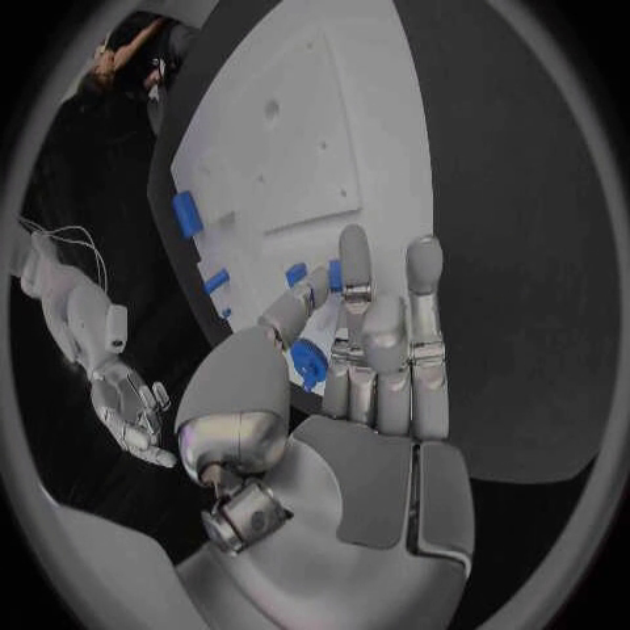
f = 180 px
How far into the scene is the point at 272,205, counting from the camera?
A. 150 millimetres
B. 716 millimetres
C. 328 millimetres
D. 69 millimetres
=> A
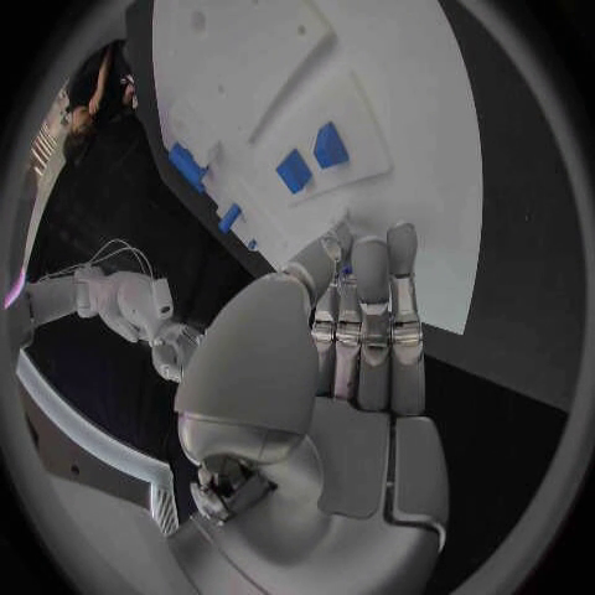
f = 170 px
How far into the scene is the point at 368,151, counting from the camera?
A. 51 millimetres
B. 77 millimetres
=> B
